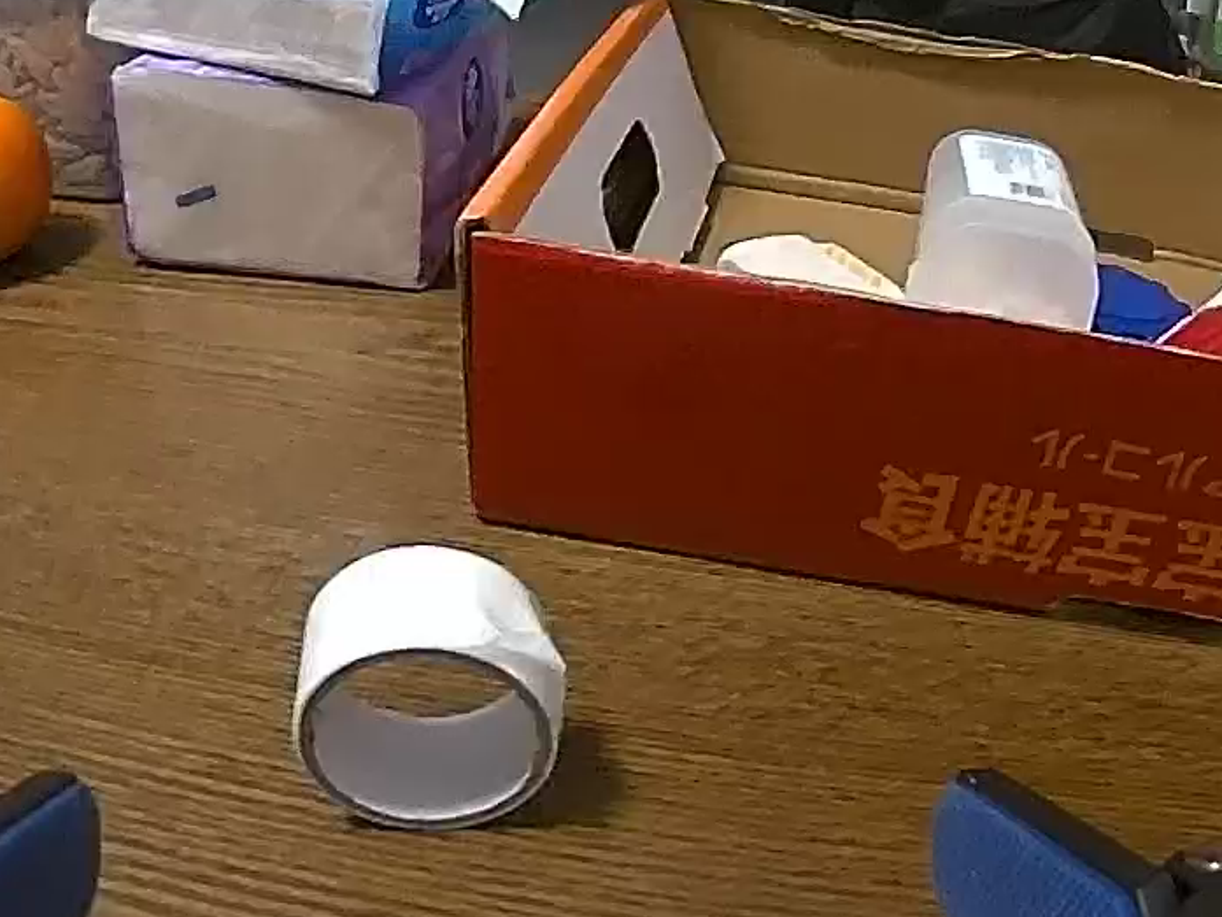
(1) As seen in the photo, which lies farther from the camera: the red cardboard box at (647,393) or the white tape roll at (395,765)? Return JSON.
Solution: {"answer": "red cardboard box"}
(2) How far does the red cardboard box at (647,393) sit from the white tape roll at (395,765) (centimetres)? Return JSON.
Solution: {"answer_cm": 9.4}
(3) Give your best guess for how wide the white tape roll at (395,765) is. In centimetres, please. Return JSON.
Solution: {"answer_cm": 4.3}
